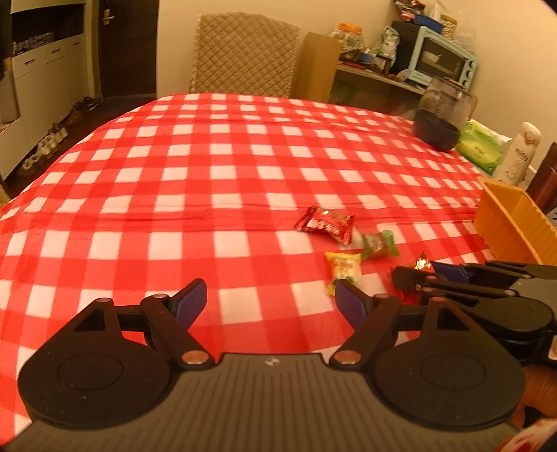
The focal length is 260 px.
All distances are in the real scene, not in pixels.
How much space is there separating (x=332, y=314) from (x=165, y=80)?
133.8cm

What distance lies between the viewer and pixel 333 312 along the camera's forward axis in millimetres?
183

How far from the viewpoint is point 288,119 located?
0.443m

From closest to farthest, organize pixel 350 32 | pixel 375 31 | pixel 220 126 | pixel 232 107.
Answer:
pixel 220 126 < pixel 232 107 < pixel 350 32 < pixel 375 31

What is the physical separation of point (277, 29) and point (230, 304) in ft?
3.589

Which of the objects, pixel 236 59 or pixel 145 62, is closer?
pixel 236 59

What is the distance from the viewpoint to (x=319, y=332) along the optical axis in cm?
17.1

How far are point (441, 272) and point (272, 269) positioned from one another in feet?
0.467

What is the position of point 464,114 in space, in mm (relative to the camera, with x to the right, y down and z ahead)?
(440, -238, 433)

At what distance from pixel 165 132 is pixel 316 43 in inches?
38.23

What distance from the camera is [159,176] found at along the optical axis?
0.880 feet

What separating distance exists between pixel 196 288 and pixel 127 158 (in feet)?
0.810

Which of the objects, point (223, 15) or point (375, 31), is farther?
point (375, 31)

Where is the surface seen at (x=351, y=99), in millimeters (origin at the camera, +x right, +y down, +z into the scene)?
(453, -681, 1314)

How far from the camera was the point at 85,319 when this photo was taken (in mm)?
71

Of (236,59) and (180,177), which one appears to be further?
(236,59)

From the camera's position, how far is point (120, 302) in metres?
0.159

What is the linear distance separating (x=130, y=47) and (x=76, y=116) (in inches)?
37.50

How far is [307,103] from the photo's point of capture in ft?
1.746

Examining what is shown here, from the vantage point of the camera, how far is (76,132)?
177.3cm

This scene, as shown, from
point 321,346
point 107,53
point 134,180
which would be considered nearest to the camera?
point 321,346

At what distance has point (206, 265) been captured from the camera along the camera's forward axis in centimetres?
19.7

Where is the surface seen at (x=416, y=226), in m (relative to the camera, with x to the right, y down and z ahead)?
(0.172, 0.008, 0.274)
